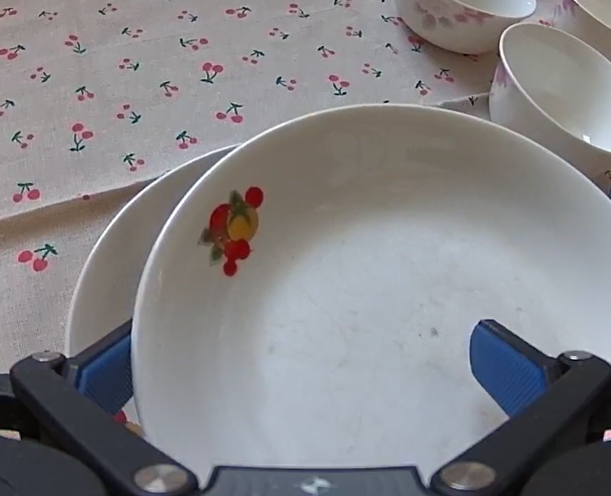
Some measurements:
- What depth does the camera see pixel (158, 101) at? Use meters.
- About 0.266 m.
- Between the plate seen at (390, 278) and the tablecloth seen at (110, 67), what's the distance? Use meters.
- Looks like 0.203 m.
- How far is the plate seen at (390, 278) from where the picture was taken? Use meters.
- It's roughly 0.179 m from the lens.
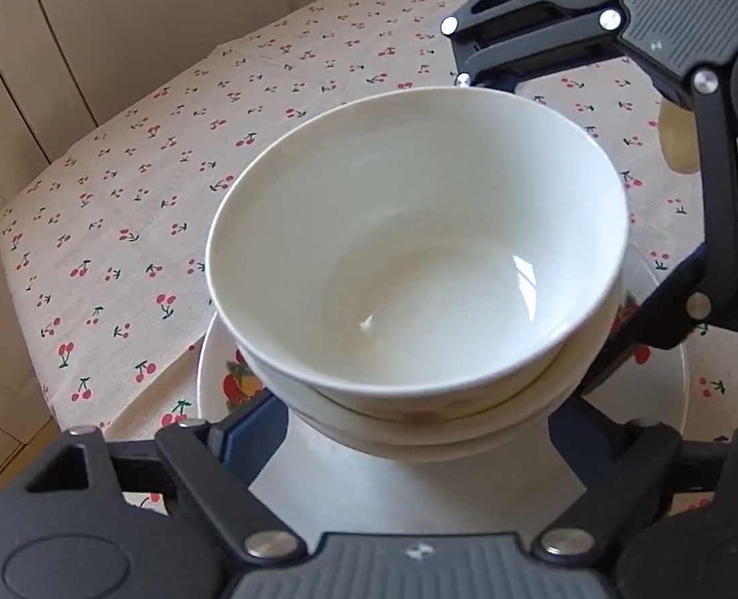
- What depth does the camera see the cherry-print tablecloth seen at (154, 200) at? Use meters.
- About 0.334 m.
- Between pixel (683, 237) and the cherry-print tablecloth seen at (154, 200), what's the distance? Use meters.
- Looks like 0.343 m.
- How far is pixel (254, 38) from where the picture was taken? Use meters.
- It's roughly 0.467 m from the lens.
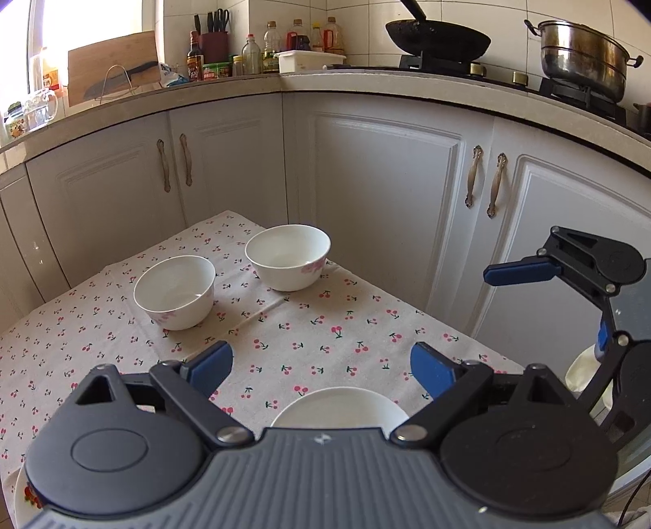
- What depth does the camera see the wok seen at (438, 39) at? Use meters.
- About 0.559 m.
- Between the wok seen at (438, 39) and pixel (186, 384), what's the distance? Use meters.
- Looks like 0.859 m.
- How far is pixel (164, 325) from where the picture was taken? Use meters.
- It's roughly 0.322 m from the lens.
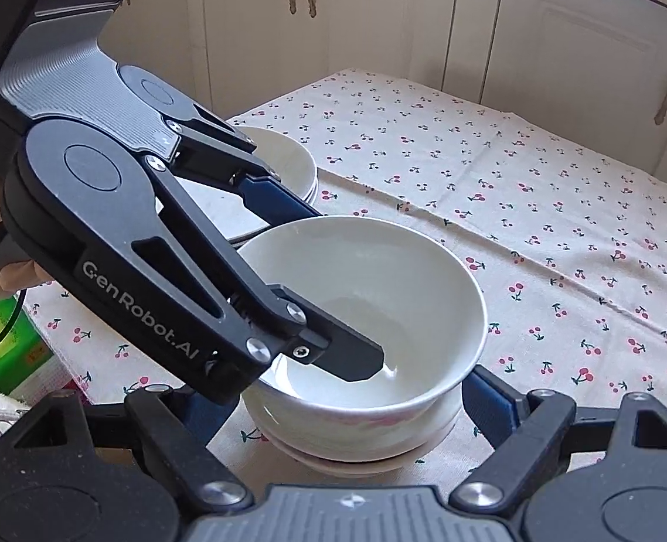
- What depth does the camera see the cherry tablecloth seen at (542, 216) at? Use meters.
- About 0.394 m.
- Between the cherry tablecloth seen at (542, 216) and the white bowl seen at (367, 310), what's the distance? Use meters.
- Looks like 0.285 m.
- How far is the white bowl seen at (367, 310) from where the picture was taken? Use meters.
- It's roughly 0.195 m from the lens.
